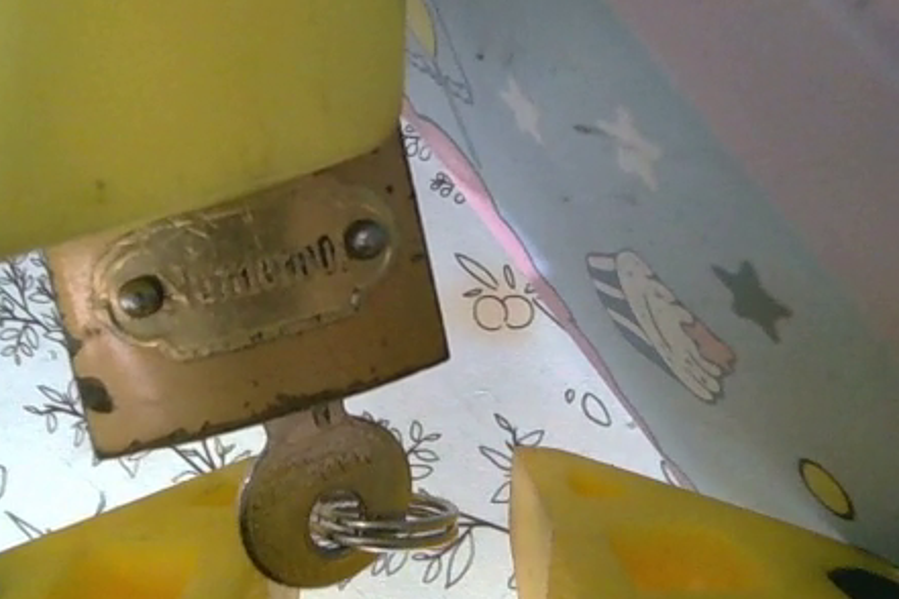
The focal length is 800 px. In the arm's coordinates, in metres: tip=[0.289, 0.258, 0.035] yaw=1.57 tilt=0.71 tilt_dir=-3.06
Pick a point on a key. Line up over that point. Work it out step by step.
Key: pixel (323, 487)
Where the gripper would land: (409, 490)
Error right in the picture ≈ -0.005 m
Error up in the picture ≈ 0.003 m
Picture right, in the arm's axes = (cos(yaw), sin(yaw)) = (cos(1.57), sin(1.57)) = (0.001, 1.000)
Picture up, in the arm's axes = (-sin(yaw), cos(yaw)) = (-1.000, 0.001)
Move = error right × picture right + error up × picture up = -0.005 × (0.001, 1.000) + 0.003 × (-1.000, 0.001) = (-0.003, -0.005) m
Target = tip + move = (0.289, 0.258) + (-0.003, -0.005) = (0.286, 0.253) m
Length of the move = √((-0.003)² + (-0.005)²) = 0.006 m
Lined up already (within 0.02 m)? 0.006 < 0.02, so yes
